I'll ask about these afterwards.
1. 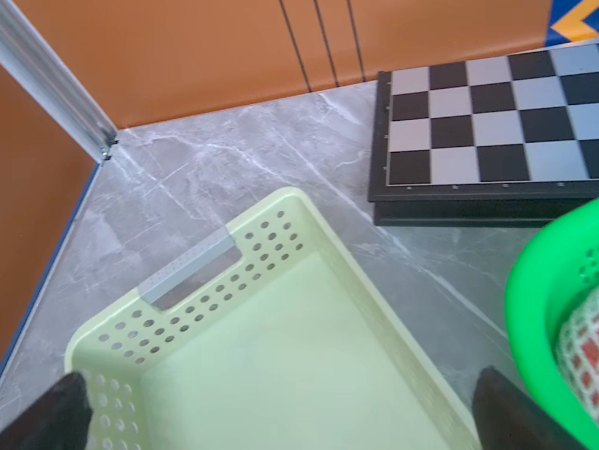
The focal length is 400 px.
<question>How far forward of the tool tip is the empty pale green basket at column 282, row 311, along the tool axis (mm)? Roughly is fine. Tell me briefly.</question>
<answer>189 millimetres forward.</answer>
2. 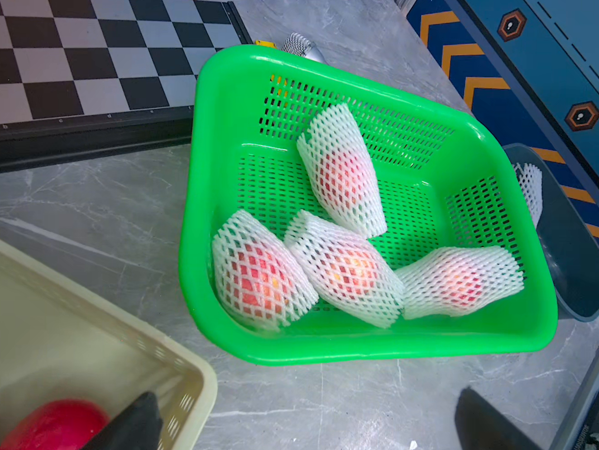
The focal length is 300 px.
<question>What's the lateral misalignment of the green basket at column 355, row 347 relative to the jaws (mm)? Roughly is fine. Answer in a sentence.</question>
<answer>It's 31 millimetres to the right.</answer>
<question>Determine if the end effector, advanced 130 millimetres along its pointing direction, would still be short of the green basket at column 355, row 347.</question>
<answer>no</answer>
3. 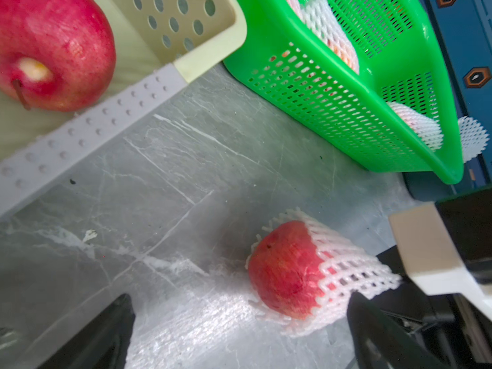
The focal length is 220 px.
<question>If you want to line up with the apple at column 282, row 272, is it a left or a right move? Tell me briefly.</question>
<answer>The apple at column 282, row 272? right.</answer>
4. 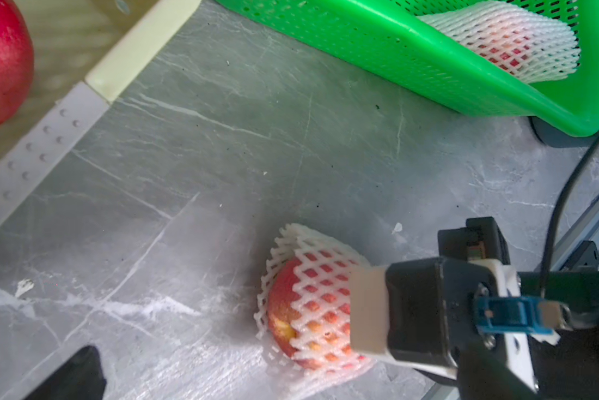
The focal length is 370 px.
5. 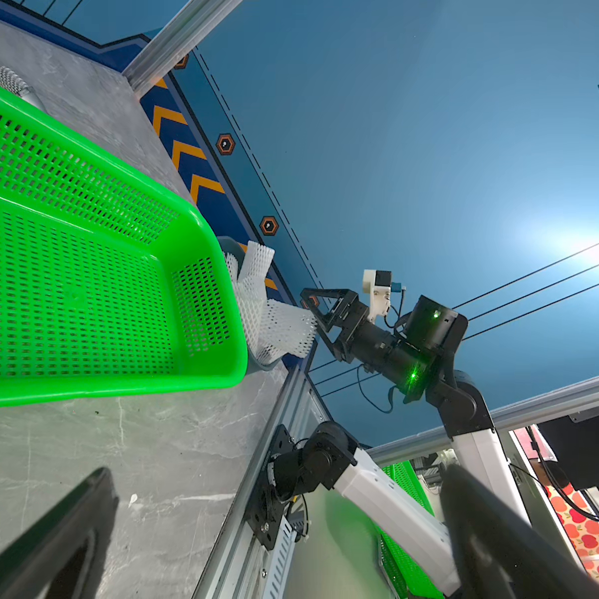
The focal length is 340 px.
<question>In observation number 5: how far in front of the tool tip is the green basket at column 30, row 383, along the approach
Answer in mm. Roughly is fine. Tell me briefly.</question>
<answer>Around 113 millimetres forward.</answer>
